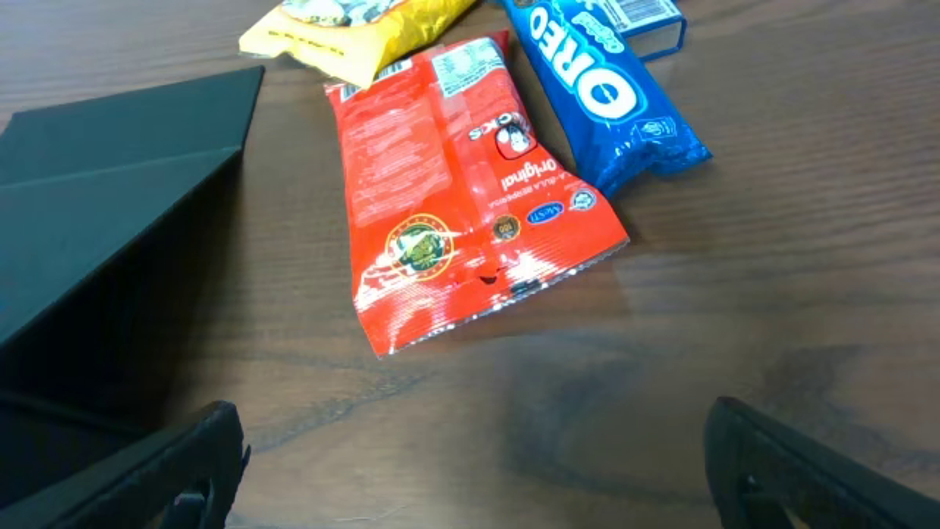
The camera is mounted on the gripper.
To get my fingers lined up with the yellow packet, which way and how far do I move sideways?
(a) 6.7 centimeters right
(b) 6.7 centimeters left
(b)
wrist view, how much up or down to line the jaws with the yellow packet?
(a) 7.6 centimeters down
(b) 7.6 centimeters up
(b)
